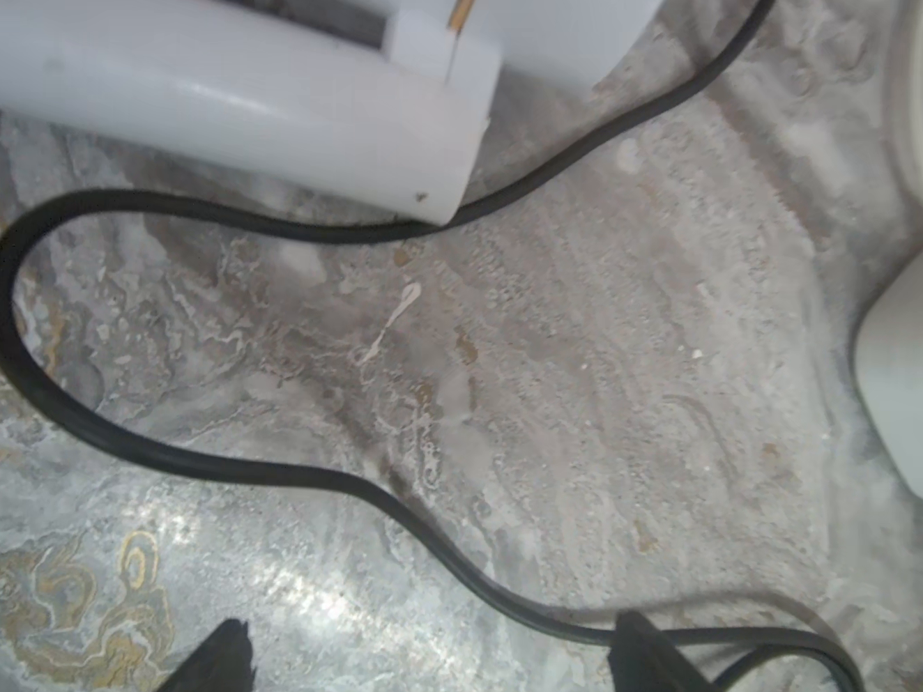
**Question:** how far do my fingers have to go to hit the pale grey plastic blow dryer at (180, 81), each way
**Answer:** The gripper-frame move from the fingertips to the pale grey plastic blow dryer at (180, 81) is 52 millimetres left, 94 millimetres up and 49 millimetres forward.

